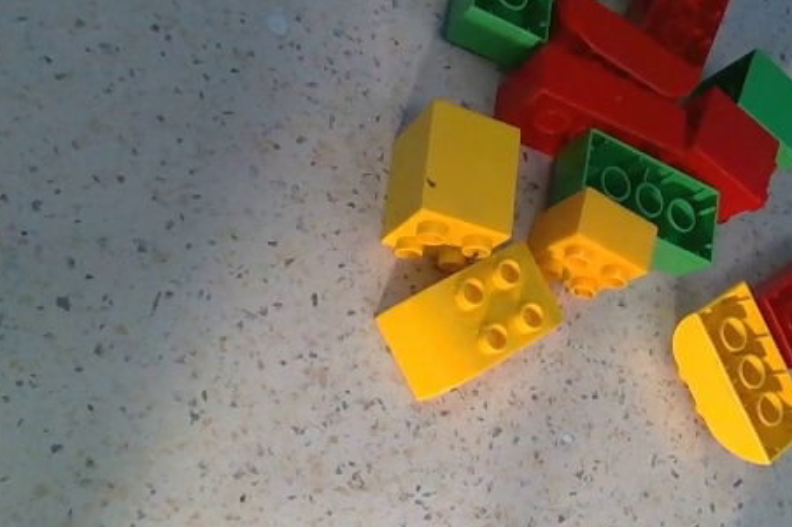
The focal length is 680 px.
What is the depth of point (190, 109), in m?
0.211
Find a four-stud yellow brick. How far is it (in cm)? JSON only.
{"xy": [452, 179], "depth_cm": 20.6}
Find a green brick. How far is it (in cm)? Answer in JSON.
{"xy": [673, 200], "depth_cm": 26.0}
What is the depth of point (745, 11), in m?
0.323
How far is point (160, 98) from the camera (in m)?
0.207
